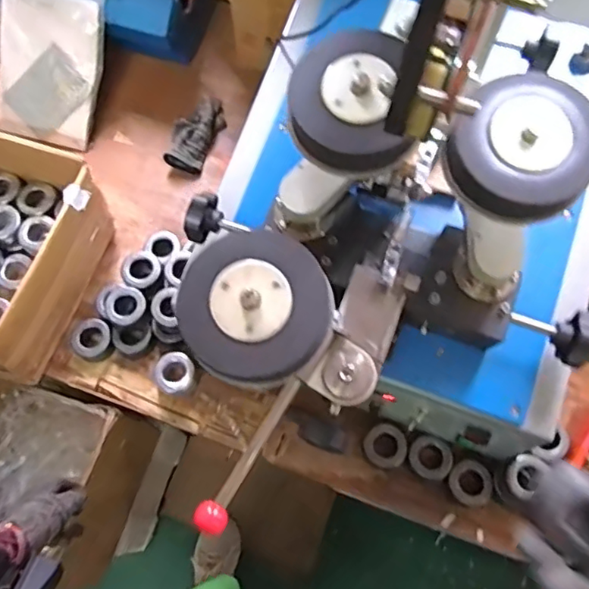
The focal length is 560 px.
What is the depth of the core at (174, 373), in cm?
84.8
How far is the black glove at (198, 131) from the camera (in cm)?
103.3
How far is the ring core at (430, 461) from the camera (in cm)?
79.7
